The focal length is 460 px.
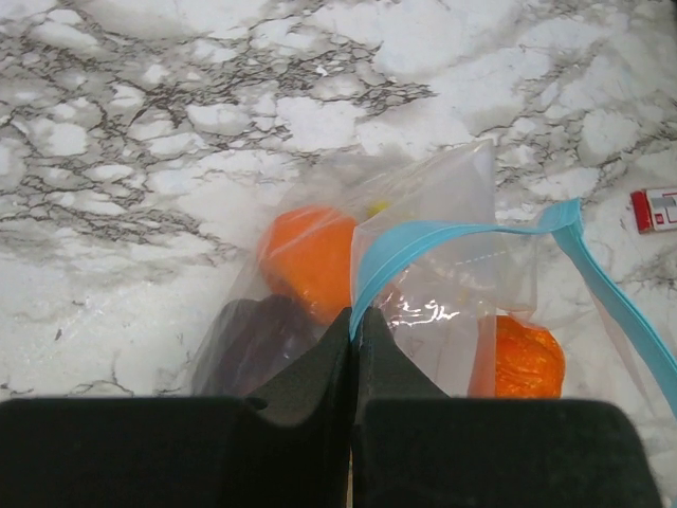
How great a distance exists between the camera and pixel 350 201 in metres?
0.314

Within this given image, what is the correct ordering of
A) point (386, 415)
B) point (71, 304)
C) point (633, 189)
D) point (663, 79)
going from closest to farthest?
1. point (386, 415)
2. point (71, 304)
3. point (633, 189)
4. point (663, 79)

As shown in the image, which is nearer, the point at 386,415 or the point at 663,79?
the point at 386,415

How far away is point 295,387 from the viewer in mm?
83

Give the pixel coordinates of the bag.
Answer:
(446, 228)

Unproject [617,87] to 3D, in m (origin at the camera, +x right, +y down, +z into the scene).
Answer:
(0.257, -0.154, 0.398)

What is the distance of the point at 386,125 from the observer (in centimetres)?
33.8

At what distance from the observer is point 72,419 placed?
35 mm

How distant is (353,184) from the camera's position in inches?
12.74

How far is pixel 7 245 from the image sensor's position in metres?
0.272

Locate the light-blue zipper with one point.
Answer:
[626,318]

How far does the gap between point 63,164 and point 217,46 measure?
0.406 ft

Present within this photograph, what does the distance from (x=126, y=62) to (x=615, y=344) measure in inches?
16.16

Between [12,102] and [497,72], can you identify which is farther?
[497,72]

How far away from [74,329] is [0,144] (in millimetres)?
115

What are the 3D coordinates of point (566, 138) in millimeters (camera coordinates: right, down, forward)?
(195, -99, 375)

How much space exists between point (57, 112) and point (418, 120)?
0.236 m

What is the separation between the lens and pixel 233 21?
32.4 centimetres

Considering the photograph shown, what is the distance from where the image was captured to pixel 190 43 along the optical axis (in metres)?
0.315
